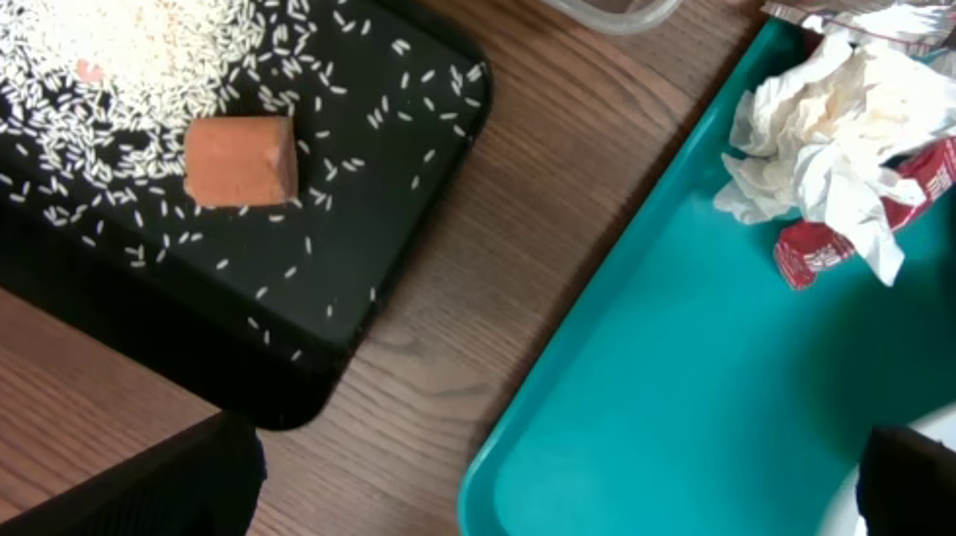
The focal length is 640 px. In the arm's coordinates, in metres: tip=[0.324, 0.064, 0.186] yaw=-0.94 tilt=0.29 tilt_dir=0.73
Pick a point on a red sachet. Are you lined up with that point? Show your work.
Red sachet: pixel (816, 250)
Where the gripper would land: (572, 224)
Error right in the image ≈ 0.100 m
Error up in the image ≈ -0.005 m
Image right, in the arm's axes = (cos(yaw), sin(yaw)) = (cos(-0.94), sin(-0.94)) = (0.590, -0.808)
Image up, in the arm's axes = (-sin(yaw), cos(yaw)) = (0.808, 0.590)
Move = error right × image right + error up × image up = 0.100 × (0.590, -0.808) + (-0.005) × (0.808, 0.590) = (0.055, -0.084) m
Goal = tip + move = (0.324, 0.064) + (0.055, -0.084) = (0.379, -0.020) m
Length of the move = √(0.055² + (-0.084)²) = 0.100 m
Lined up (within 0.02 m)? 0.100 ≥ 0.02, so no
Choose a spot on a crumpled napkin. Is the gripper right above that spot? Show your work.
Crumpled napkin: pixel (853, 123)
Where the gripper would land: (572, 224)
Error right in the image ≈ 0.094 m
Error up in the image ≈ 0.047 m
Image right, in the arm's axes = (cos(yaw), sin(yaw)) = (cos(-0.94), sin(-0.94)) = (0.590, -0.808)
Image up, in the arm's axes = (-sin(yaw), cos(yaw)) = (0.808, 0.590)
Move = error right × image right + error up × image up = 0.094 × (0.590, -0.808) + 0.047 × (0.808, 0.590) = (0.093, -0.048) m
Goal = tip + move = (0.324, 0.064) + (0.093, -0.048) = (0.417, 0.016) m
Length of the move = √(0.093² + (-0.048)²) = 0.105 m
Lined up (within 0.02 m)? 0.105 ≥ 0.02, so no
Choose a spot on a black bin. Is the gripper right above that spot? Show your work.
Black bin: pixel (395, 162)
Where the gripper would land: (572, 224)
Error right in the image ≈ -0.079 m
Error up in the image ≈ 0.026 m
Image right, in the arm's axes = (cos(yaw), sin(yaw)) = (cos(-0.94), sin(-0.94)) = (0.590, -0.808)
Image up, in the arm's axes = (-sin(yaw), cos(yaw)) = (0.808, 0.590)
Move = error right × image right + error up × image up = -0.079 × (0.590, -0.808) + 0.026 × (0.808, 0.590) = (-0.026, 0.079) m
Goal = tip + move = (0.324, 0.064) + (-0.026, 0.079) = (0.298, 0.143) m
Length of the move = √((-0.026)² + 0.079²) = 0.083 m
Lined up (within 0.02 m)? 0.083 ≥ 0.02, so no
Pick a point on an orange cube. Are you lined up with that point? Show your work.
Orange cube: pixel (240, 158)
Where the gripper would land: (572, 224)
Error right in the image ≈ -0.136 m
Error up in the image ≈ 0.030 m
Image right, in the arm's axes = (cos(yaw), sin(yaw)) = (cos(-0.94), sin(-0.94)) = (0.590, -0.808)
Image up, in the arm's axes = (-sin(yaw), cos(yaw)) = (0.808, 0.590)
Move = error right × image right + error up × image up = -0.136 × (0.590, -0.808) + 0.030 × (0.808, 0.590) = (-0.056, 0.128) m
Goal = tip + move = (0.324, 0.064) + (-0.056, 0.128) = (0.268, 0.192) m
Length of the move = √((-0.056)² + 0.128²) = 0.140 m
Lined up (within 0.02 m)? 0.140 ≥ 0.02, so no
